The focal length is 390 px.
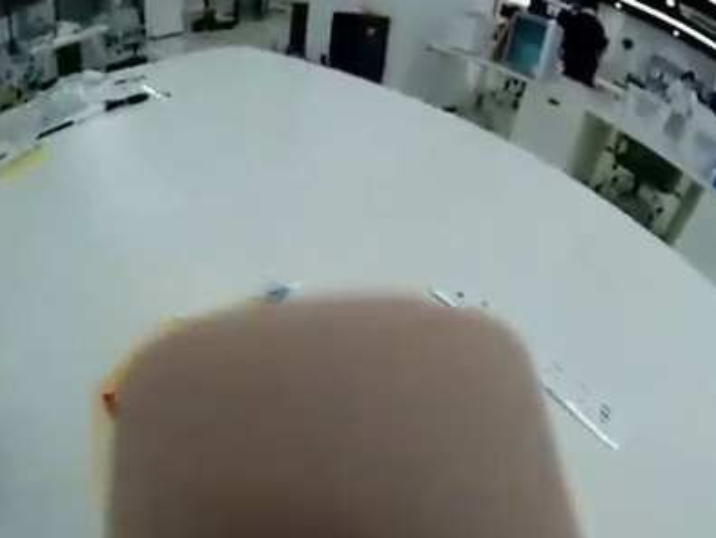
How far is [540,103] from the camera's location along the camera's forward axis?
6.178 feet

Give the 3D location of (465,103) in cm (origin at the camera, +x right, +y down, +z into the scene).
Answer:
(90.2, -139.8, 295.0)

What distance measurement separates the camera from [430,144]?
2.635 feet

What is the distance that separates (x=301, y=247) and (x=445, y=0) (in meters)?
2.943

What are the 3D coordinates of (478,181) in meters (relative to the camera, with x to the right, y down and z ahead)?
(0.229, -0.168, 0.700)

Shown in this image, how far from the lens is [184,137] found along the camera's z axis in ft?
2.351

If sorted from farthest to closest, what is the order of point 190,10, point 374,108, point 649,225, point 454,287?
1. point 190,10
2. point 649,225
3. point 374,108
4. point 454,287

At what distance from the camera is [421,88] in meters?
2.772

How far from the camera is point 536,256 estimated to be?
547 millimetres

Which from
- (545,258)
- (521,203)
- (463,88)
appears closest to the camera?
(545,258)

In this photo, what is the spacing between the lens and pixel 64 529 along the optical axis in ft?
0.635

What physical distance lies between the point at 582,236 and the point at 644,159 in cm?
244.9

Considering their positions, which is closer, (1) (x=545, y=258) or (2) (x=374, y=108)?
(1) (x=545, y=258)

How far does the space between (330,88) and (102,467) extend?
1.086m

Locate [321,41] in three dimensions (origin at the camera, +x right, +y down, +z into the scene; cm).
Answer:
(-28.8, -194.9, 287.8)

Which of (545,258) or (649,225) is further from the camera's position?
(649,225)

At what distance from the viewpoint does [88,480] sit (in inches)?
9.20

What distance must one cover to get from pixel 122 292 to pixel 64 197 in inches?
12.38

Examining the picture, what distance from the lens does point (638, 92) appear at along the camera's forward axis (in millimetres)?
1483

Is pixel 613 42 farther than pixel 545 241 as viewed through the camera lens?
Yes

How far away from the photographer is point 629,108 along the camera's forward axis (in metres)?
1.571

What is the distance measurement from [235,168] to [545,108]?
6.324 ft

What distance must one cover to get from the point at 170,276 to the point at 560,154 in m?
2.165
